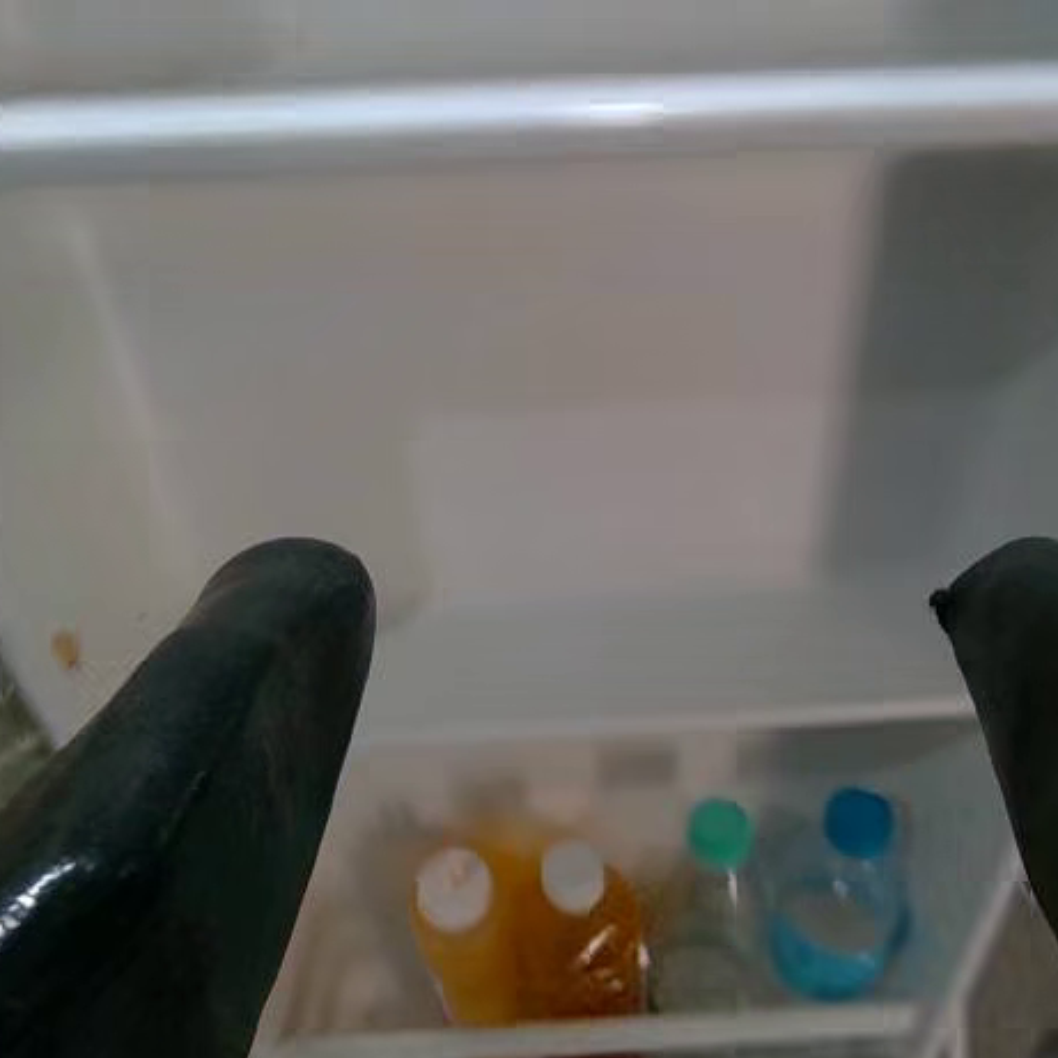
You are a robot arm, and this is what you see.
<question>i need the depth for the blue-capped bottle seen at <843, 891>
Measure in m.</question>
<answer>0.424</answer>
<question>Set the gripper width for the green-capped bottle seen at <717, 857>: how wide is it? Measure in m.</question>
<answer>0.044</answer>
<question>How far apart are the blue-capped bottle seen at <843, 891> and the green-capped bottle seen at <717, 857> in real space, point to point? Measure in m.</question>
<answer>0.060</answer>
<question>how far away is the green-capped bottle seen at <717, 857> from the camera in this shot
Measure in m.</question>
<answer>0.429</answer>
